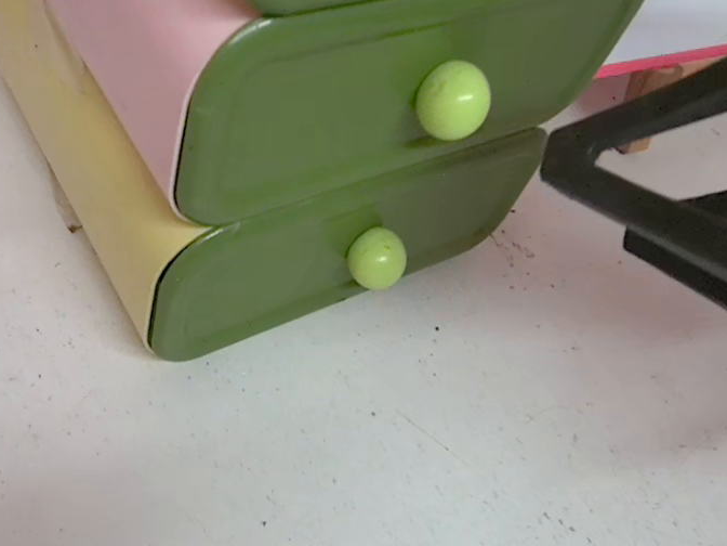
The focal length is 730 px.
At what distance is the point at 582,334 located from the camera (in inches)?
15.31

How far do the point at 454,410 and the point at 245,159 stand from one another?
159mm

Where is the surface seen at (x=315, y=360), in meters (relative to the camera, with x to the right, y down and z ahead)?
(-0.024, 0.037, 0.322)

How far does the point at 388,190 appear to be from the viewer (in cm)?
29.4

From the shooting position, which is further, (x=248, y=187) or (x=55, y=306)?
(x=55, y=306)

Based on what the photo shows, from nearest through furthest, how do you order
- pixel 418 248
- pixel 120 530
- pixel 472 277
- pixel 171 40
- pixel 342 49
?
pixel 171 40
pixel 342 49
pixel 120 530
pixel 418 248
pixel 472 277

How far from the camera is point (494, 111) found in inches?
11.73

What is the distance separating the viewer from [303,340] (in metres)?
0.326

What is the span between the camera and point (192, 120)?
20.0 centimetres

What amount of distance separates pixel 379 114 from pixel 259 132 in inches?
1.92

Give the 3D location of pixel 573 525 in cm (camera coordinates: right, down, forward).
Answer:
(8.3, 9.9, 31.6)

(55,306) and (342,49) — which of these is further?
(55,306)

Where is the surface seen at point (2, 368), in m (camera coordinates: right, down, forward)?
(-0.144, 0.035, 0.265)

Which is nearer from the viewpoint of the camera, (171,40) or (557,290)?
(171,40)

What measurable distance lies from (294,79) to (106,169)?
0.088m

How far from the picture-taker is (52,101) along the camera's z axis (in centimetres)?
28.5

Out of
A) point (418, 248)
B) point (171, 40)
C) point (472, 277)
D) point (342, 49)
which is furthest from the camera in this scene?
point (472, 277)

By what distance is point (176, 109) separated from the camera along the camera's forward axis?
0.657 ft

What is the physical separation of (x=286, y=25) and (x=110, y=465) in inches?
6.31

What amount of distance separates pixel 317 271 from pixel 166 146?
0.110 m

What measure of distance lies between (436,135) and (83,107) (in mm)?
130

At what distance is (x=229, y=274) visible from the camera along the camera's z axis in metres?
0.266

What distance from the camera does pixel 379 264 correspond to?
0.306m
